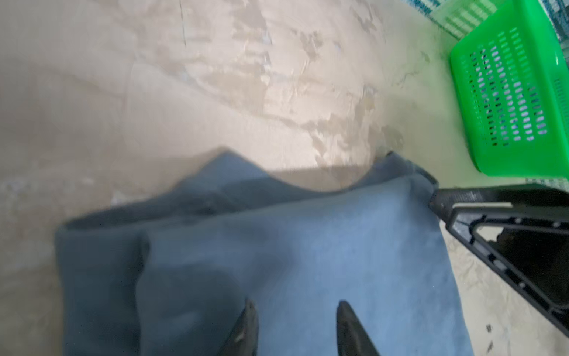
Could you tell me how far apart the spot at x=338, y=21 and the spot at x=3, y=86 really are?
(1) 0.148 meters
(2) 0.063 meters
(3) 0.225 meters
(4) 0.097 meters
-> 3
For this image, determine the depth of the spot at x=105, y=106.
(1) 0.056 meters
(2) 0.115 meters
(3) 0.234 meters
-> 2
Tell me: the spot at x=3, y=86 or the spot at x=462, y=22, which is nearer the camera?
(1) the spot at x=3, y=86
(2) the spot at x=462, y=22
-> 1
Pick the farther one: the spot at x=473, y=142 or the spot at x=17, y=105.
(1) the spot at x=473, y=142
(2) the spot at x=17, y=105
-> 1
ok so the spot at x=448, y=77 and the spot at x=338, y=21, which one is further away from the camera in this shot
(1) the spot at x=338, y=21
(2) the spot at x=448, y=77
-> 2
